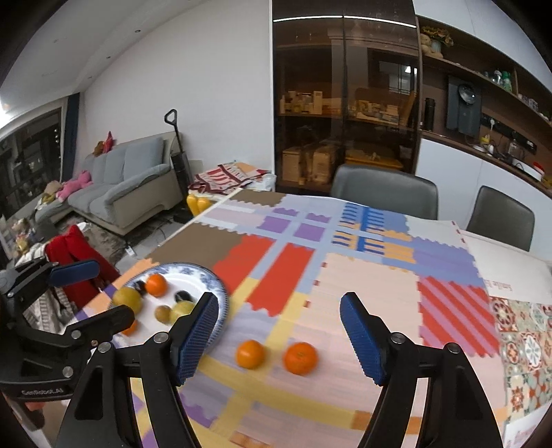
(1) Please verify whether the lens is less than 2.4 metres from the sofa at pixel (120, 186). True or false?
Solution: True.
(2) Identify whichever of the blue-and-white plate at pixel (210, 279) and the green apple at pixel (128, 299) lies farther from the camera.
Solution: The blue-and-white plate.
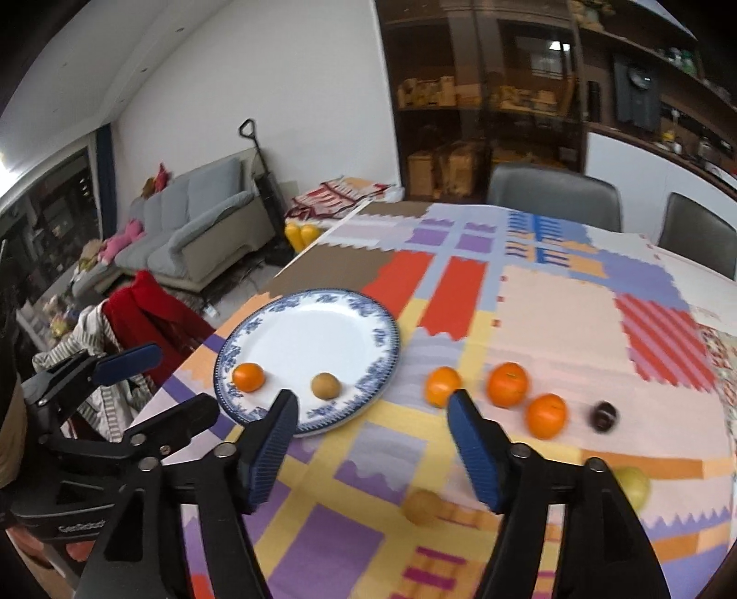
(3) Please verify whether the lens is less than 0.8 metres from the black upright vacuum at pixel (267, 184). True or false?
Solution: False.
(4) Identify whichever of the spot at pixel (224, 489) and the grey fabric sofa at pixel (194, 221) lies farther from the camera.
Solution: The grey fabric sofa at pixel (194, 221).
